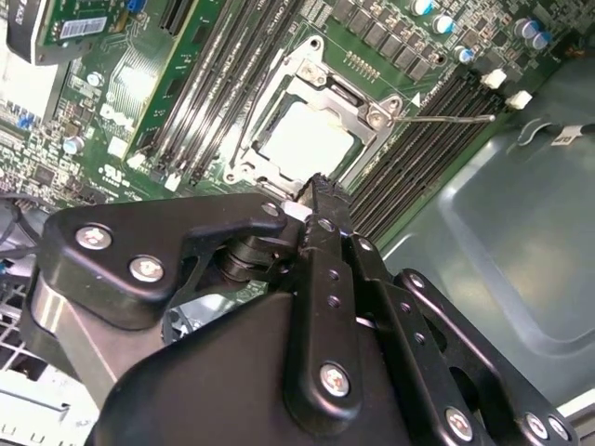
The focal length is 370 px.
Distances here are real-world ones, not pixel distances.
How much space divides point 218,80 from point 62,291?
0.16m

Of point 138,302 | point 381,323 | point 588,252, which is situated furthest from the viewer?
point 588,252

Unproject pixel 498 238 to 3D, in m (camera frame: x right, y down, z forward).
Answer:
(0.104, 0.009, 0.188)

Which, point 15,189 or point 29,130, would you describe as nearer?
point 29,130

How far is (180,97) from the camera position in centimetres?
20.6

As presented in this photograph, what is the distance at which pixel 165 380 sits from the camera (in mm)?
56

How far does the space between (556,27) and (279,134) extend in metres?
0.16

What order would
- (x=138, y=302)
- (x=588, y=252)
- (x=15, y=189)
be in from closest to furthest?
(x=138, y=302) < (x=588, y=252) < (x=15, y=189)

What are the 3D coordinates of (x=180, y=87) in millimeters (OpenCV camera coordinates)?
(-63, -73, 201)

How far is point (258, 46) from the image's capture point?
0.20 meters

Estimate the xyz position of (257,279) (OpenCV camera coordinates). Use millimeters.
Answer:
(-11, 17, 111)

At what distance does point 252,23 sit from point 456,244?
0.16 meters

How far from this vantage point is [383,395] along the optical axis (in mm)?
72

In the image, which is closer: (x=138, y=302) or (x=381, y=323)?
(x=138, y=302)

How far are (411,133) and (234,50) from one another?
0.364 feet

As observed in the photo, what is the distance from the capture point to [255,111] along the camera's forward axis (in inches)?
8.36

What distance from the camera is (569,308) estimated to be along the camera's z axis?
141mm

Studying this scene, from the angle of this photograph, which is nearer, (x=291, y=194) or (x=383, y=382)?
(x=383, y=382)

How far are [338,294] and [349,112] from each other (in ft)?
0.48

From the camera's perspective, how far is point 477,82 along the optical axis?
0.20 metres

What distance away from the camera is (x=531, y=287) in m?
0.16

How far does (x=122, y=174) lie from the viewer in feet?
0.78

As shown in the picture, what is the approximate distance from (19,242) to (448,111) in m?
0.30
